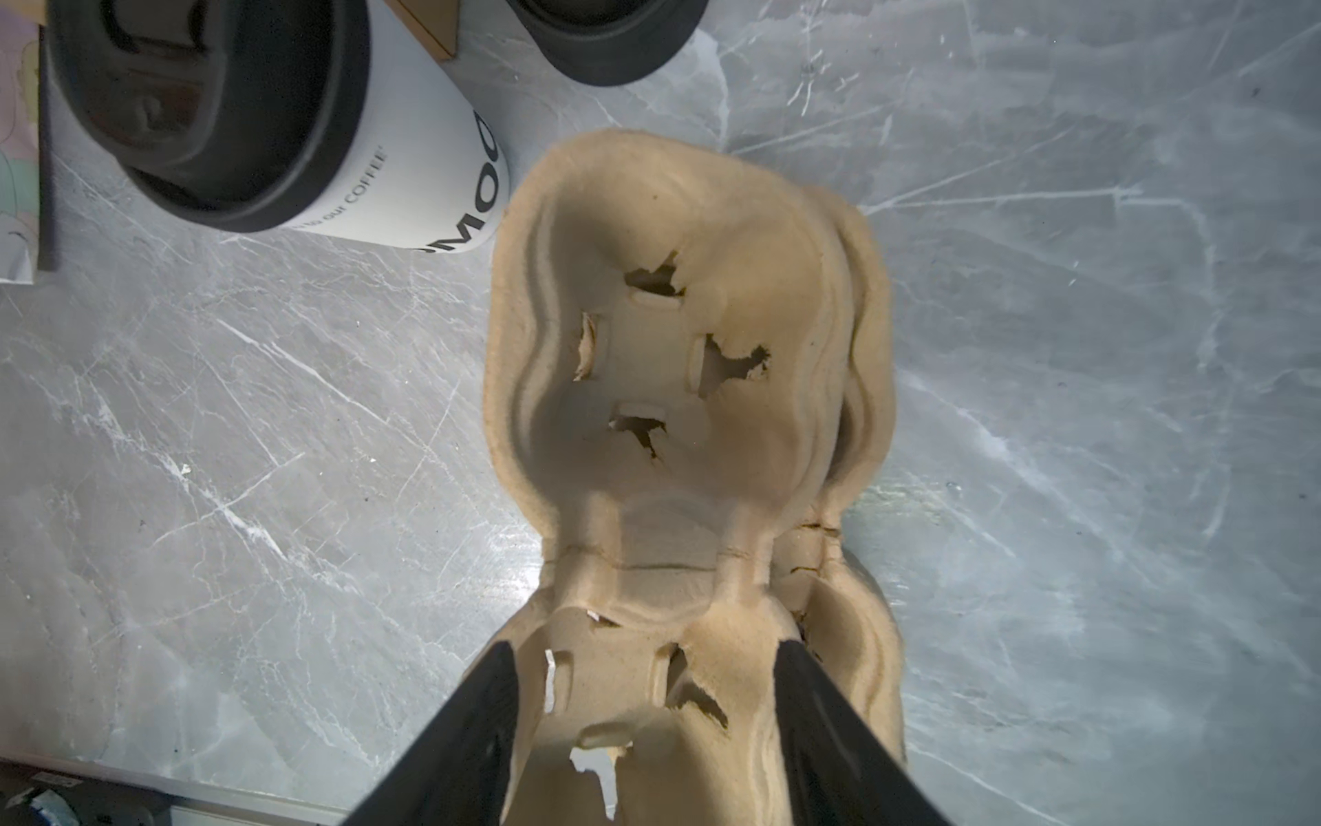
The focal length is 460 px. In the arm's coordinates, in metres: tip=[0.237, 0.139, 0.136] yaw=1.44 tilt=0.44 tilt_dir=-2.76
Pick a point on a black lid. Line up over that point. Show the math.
Black lid: pixel (208, 87)
Spot straight below the gripper: (676, 591)
Offset right in the picture ≈ -0.104 m
Offset up in the picture ≈ 0.116 m
Picture right, in the arm's axes = (cos(yaw), sin(yaw)) = (cos(1.44), sin(1.44)) = (0.130, 0.991)
Picture up, in the arm's axes = (-sin(yaw), cos(yaw)) = (-0.991, 0.130)
Move = offset right × picture right + offset up × picture up = -0.104 × (0.130, 0.991) + 0.116 × (-0.991, 0.130) = (-0.128, -0.088) m
Target = tip + move = (0.237, 0.139) + (-0.128, -0.088) = (0.109, 0.051) m
Distance to move = √((-0.128)² + (-0.088)²) = 0.155 m
Already lined up (within 0.02 m)? 0.155 ≥ 0.02, so no
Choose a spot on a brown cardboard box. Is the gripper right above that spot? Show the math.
Brown cardboard box: pixel (437, 29)
Spot straight below the gripper: (676, 591)
Offset right in the picture ≈ -0.126 m
Offset up in the picture ≈ 0.201 m
Picture right, in the arm's axes = (cos(yaw), sin(yaw)) = (cos(1.44), sin(1.44)) = (0.130, 0.991)
Picture up, in the arm's axes = (-sin(yaw), cos(yaw)) = (-0.991, 0.130)
Move = offset right × picture right + offset up × picture up = -0.126 × (0.130, 0.991) + 0.201 × (-0.991, 0.130) = (-0.216, -0.099) m
Target = tip + move = (0.237, 0.139) + (-0.216, -0.099) = (0.021, 0.040) m
Distance to move = √((-0.216)² + (-0.099)²) = 0.238 m
Lined up (within 0.02 m)? 0.238 ≥ 0.02, so no
